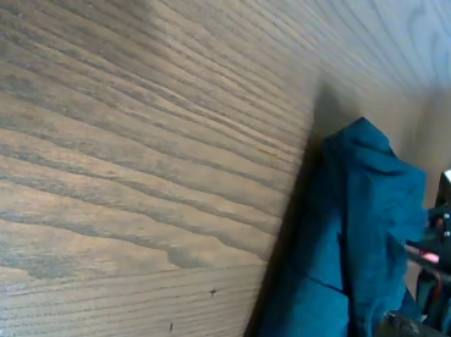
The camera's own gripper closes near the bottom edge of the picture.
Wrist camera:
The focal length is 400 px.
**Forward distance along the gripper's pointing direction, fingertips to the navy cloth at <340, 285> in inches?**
~6.3 inches

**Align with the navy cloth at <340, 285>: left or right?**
Right

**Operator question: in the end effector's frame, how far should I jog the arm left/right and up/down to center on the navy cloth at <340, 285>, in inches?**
Right by 4.4 inches / down by 4.5 inches

